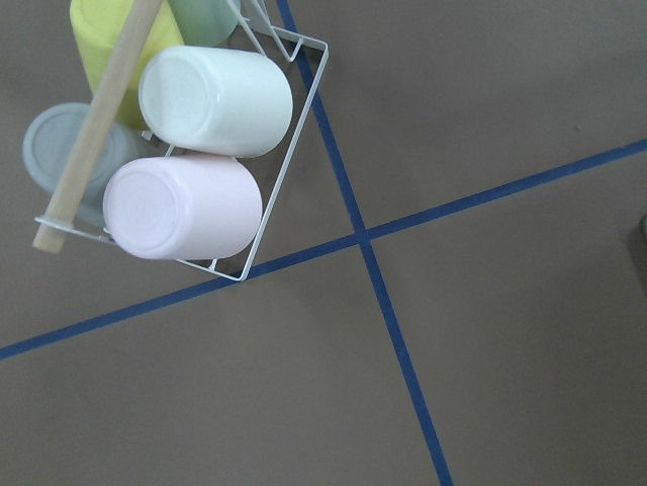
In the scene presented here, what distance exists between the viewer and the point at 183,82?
27.4 cm

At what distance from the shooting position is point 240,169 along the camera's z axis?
1.056 feet

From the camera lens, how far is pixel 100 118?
25.6 cm

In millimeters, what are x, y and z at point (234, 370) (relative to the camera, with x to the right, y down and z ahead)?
(-77, 107, 405)

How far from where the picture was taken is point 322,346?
15.78 inches

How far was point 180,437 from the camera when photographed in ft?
1.318

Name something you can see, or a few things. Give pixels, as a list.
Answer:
- white wire rack [102, 112]

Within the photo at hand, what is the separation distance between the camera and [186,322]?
0.413 m

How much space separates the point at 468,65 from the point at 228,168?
246 millimetres

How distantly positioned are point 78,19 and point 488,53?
12.89 inches

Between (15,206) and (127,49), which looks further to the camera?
(15,206)

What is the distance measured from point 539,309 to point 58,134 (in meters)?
0.371

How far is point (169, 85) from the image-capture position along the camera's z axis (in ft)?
0.904

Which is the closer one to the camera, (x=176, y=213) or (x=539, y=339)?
(x=176, y=213)

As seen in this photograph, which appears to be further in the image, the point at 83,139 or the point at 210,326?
the point at 210,326

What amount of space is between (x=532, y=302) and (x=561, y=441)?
113mm

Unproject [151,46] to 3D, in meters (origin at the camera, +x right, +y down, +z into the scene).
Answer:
(-0.104, -0.120, 0.283)

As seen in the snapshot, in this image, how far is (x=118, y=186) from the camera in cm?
26.2
